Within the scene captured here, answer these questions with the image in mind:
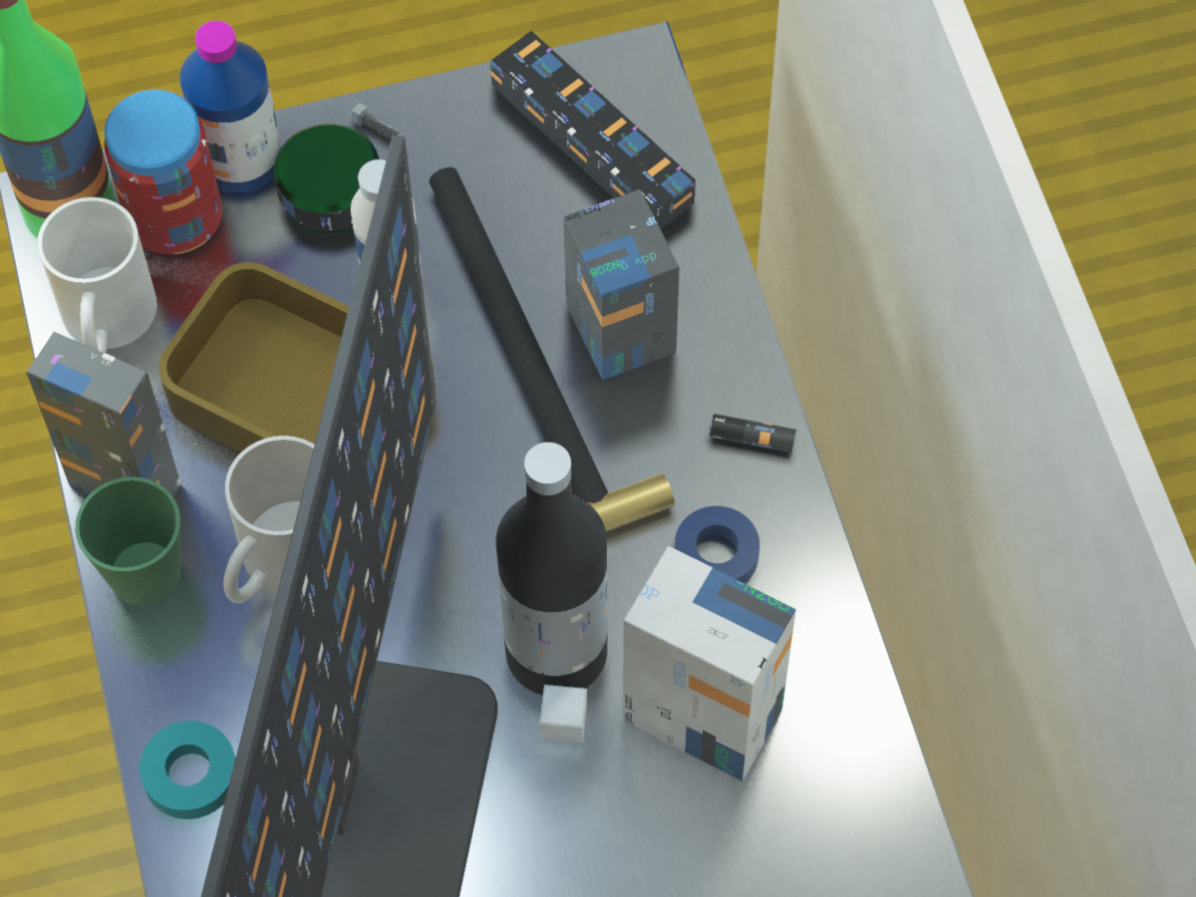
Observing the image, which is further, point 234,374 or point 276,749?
point 234,374

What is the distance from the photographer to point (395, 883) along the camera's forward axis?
200.2 centimetres

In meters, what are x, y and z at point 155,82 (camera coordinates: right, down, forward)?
(-0.522, -0.432, 3.334)

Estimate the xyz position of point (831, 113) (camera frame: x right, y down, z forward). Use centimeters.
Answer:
(19.1, -27.4, 230.8)

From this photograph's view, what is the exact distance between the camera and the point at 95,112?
3315 millimetres

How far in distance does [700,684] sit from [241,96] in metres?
0.606

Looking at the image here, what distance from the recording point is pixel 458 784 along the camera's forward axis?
6.679 ft

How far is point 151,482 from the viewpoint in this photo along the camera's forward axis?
2067 millimetres

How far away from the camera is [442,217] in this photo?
7.453 feet

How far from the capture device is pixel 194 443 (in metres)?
2.178

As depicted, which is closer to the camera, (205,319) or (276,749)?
(276,749)

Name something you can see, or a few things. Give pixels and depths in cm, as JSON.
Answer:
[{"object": "bolt", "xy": [372, 122], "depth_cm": 230.1}, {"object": "can", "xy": [322, 174], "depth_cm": 225.0}]

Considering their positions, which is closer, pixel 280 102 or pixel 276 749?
pixel 276 749

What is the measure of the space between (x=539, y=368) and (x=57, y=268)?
0.384 m

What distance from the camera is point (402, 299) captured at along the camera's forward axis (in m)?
1.857

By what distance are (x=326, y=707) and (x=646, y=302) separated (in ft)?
1.538

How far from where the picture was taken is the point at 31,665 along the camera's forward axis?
9.803ft

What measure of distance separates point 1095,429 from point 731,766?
0.403 metres
